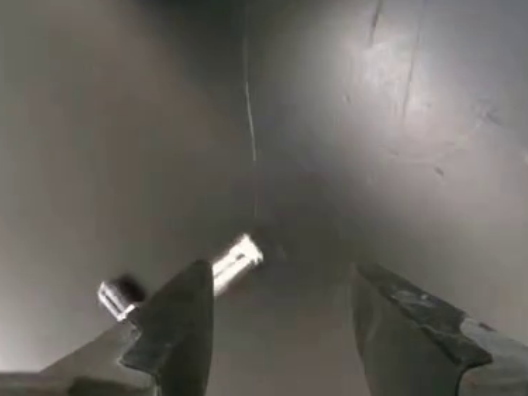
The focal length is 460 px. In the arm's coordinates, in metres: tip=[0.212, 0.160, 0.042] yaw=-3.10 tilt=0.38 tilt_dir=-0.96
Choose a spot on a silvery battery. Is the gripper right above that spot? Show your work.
Silvery battery: at (233, 262)
Spot straight below the gripper: (296, 252)
Gap right in the picture ≈ -0.021 m
Gap up in the picture ≈ -0.003 m
Picture right, in the arm's axes = (cos(yaw), sin(yaw)) = (cos(-3.10), sin(-3.10)) = (-0.999, -0.042)
Picture up, in the arm's axes = (-sin(yaw), cos(yaw)) = (0.042, -0.999)
Move = gap right × picture right + gap up × picture up = -0.021 × (-0.999, -0.042) + (-0.003) × (0.042, -0.999) = (0.021, 0.004) m
Target = tip + move = (0.212, 0.160) + (0.021, 0.004) = (0.233, 0.164) m
Distance to move = √(0.021² + 0.004²) = 0.021 m
Lined up (within 0.02 m)? 0.021 ≥ 0.02, so no
